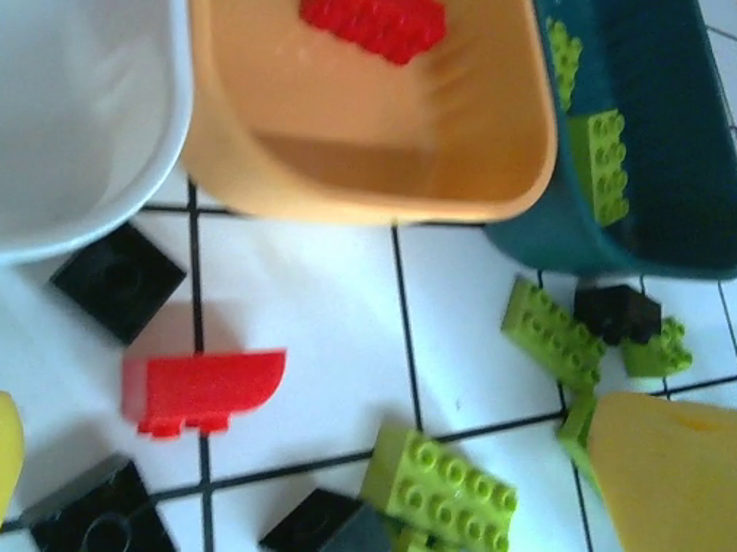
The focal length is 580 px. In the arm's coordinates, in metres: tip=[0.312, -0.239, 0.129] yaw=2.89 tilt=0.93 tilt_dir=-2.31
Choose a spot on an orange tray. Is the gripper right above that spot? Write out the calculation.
Orange tray: pixel (313, 130)
Going straight down, the gripper lands at: (126, 413)
Gap right in the picture ≈ 0.077 m
Gap up in the picture ≈ 0.120 m
Picture right, in the arm's axes = (cos(yaw), sin(yaw)) = (cos(2.89), sin(2.89)) = (-0.969, 0.249)
Picture up, in the arm's axes = (-sin(yaw), cos(yaw)) = (-0.249, -0.969)
Move = gap right · picture right + gap up · picture up = 0.077 · (-0.969, 0.249) + 0.120 · (-0.249, -0.969) = (-0.104, -0.097) m
Target = tip + move = (0.312, -0.239) + (-0.104, -0.097) = (0.208, -0.336) m
Length of the move = √((-0.104)² + (-0.097)²) = 0.142 m
Lined up (within 0.02 m)? 0.142 ≥ 0.02, so no
